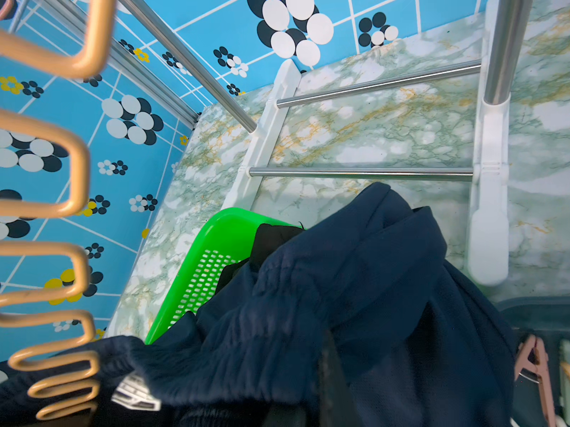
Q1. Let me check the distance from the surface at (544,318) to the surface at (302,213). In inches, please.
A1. My estimate is 11.9 in.

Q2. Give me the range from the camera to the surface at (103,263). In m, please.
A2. 0.661 m.

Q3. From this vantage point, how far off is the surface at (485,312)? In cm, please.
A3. About 15.1 cm from the camera.

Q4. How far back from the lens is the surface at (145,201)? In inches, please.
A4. 29.1 in.

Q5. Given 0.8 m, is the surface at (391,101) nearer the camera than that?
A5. yes

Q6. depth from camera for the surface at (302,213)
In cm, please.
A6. Looks like 41.0 cm.

